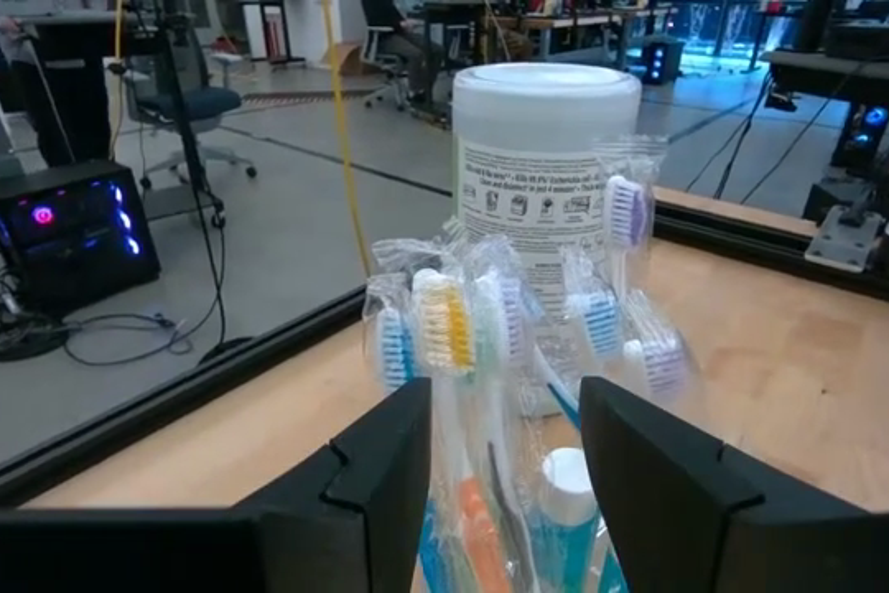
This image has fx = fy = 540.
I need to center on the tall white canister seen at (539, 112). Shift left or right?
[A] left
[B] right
B
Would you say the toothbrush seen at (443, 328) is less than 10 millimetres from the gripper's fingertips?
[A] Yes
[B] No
B
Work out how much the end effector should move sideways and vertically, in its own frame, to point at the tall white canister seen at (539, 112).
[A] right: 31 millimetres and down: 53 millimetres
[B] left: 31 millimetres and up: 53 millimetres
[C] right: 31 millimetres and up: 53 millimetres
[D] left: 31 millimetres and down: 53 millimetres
C
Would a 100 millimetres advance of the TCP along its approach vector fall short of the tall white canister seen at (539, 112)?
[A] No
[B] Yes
B
